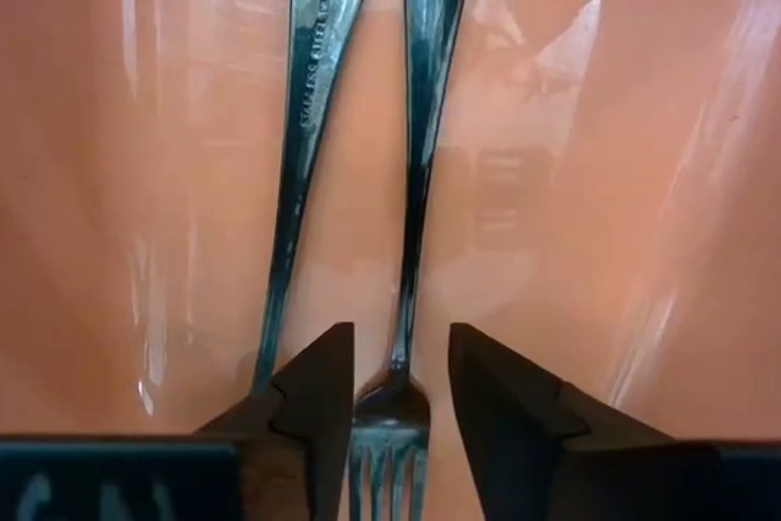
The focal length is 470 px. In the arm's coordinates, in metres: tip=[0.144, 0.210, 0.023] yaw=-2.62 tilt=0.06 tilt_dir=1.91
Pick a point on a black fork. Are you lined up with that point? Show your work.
Black fork: pixel (412, 217)
Spot straight below the gripper: (397, 295)
Gap right in the picture ≈ 0.004 m
Gap up in the picture ≈ 0.022 m
Picture right, in the arm's axes = (cos(yaw), sin(yaw)) = (cos(-2.62), sin(-2.62)) = (-0.867, -0.498)
Picture up, in the arm's axes = (-sin(yaw), cos(yaw)) = (0.498, -0.867)
Move = gap right × picture right + gap up × picture up = 0.004 × (-0.867, -0.498) + 0.022 × (0.498, -0.867) = (0.007, -0.021) m
Goal = tip + move = (0.144, 0.210) + (0.007, -0.021) = (0.151, 0.189) m
Length of the move = √(0.007² + (-0.021)²) = 0.022 m
Lined up (within 0.02 m)? 0.022 ≥ 0.02, so no
